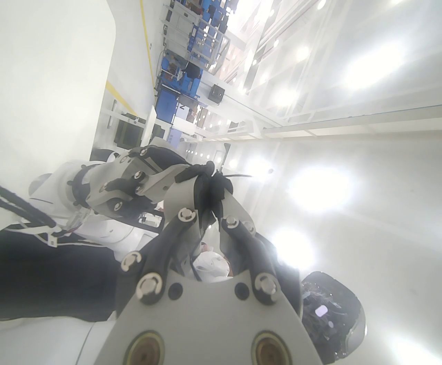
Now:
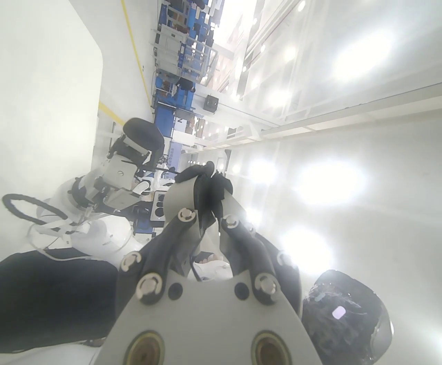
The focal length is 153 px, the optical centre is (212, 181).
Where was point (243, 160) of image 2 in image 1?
[241, 156]
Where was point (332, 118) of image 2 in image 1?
[334, 125]
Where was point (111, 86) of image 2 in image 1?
[115, 61]
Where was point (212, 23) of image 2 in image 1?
[228, 8]
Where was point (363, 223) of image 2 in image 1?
[347, 230]
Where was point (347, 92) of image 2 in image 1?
[352, 101]
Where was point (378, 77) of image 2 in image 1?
[385, 91]
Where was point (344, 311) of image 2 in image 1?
[326, 310]
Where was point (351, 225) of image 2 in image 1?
[336, 231]
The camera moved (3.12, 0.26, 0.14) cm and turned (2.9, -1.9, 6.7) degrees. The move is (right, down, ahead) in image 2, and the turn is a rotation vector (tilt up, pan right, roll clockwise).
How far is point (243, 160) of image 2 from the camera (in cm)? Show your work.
Same point in image 1: (241, 156)
Lens distortion: small
Without the rotation = (241, 156) rotated by (-2.9, 1.9, -6.7) degrees = (243, 160)
Shift in x = 243 - 243 = 0 px, too small to triangulate
Depth by eye ≈ 657.9 cm
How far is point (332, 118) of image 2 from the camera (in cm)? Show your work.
Same point in image 1: (334, 125)
Lens distortion: small
Without the rotation = (334, 125) rotated by (-2.9, 1.9, -6.7) degrees = (333, 118)
Shift in x = 333 - 332 = 1 px, too small to triangulate
Depth by eye ≈ 356.9 cm
